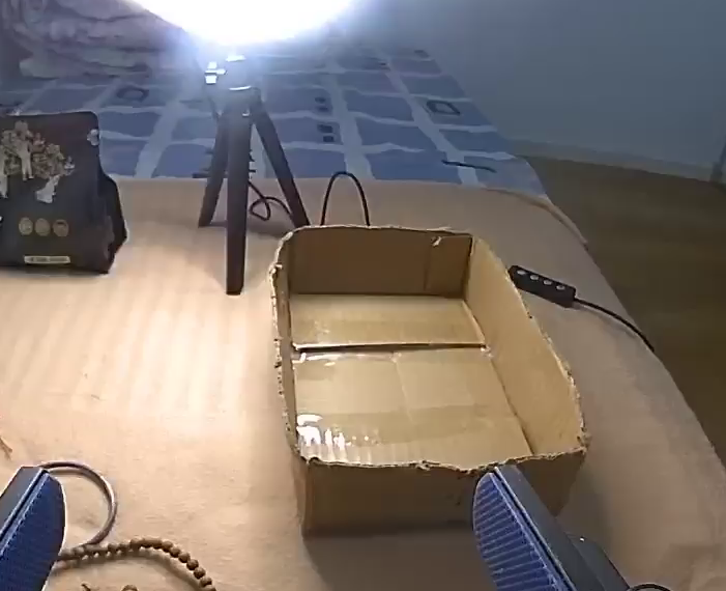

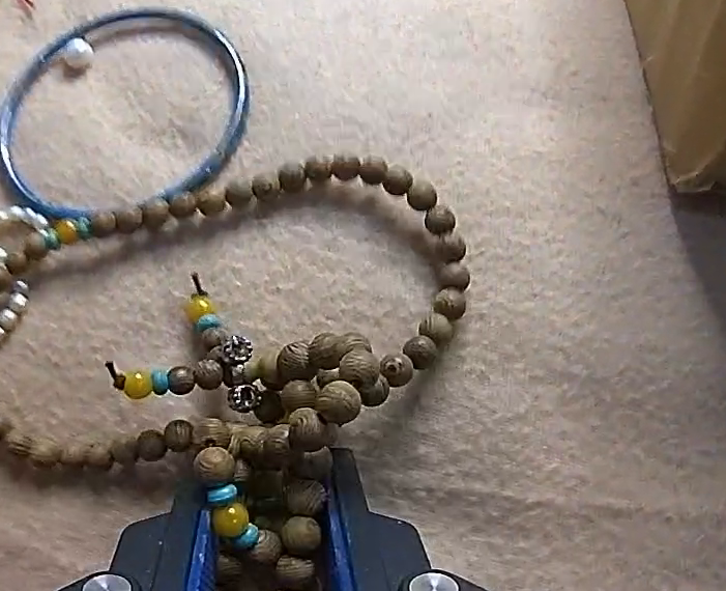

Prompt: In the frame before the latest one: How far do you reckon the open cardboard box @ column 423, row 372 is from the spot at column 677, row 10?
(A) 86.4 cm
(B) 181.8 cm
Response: (B)

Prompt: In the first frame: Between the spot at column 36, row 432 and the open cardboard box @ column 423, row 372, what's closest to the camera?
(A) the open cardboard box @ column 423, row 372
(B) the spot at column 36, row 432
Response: (B)

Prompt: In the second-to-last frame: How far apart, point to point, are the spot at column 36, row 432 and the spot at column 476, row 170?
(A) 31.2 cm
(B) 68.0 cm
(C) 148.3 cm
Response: (B)

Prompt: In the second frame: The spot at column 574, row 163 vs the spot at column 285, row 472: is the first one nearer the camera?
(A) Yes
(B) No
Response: (B)

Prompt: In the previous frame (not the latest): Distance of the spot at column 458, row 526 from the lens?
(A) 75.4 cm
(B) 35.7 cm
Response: (B)

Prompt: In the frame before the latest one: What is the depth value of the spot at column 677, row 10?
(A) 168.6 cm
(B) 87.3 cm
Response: (A)

